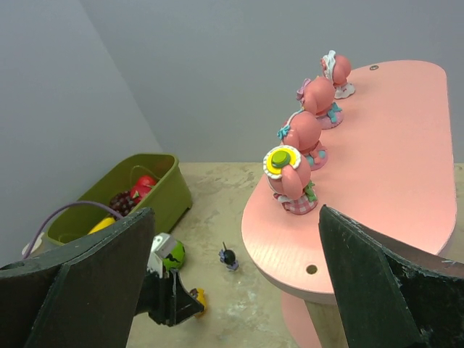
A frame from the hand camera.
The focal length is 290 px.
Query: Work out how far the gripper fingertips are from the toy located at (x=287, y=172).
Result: 3.6 inches
